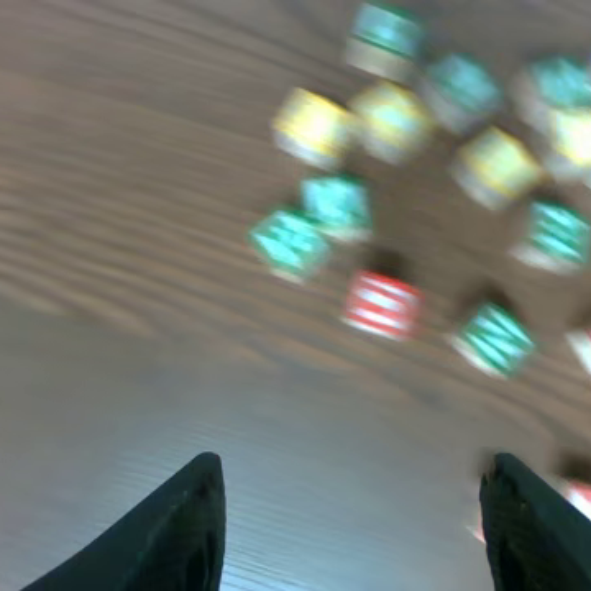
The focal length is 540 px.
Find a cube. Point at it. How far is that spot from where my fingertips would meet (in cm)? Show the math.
Where the fingertips would meet: pixel (345, 485), depth ≈ 9.5 cm
Cube: pixel (498, 171), depth ≈ 32.5 cm
Ahead = object depth − fingertip depth = 32.5 − 9.5 = 23.0 cm
Right of the fingertips ≈ 9.1 cm
Down from the fingertips ≈ -11.0 cm
Straight-line distance = √(ahead² + right² + down²) = √(23.0² + 9.1² + (-11.0)²) = 27.1 cm
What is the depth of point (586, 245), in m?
0.355
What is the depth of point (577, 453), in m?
0.336
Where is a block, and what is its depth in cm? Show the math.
Position in the image: (289, 243)
Edge pixels: (266, 263), (314, 226)
Apparent size = √((314 − 266)² + (263 − 226)²) = 61 px
True size ≈ 3.5 cm
Distance from the camera = focal length × true size / apparent size = 540 × 3.5 / 61 = 31.0 cm
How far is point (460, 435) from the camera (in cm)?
33.3
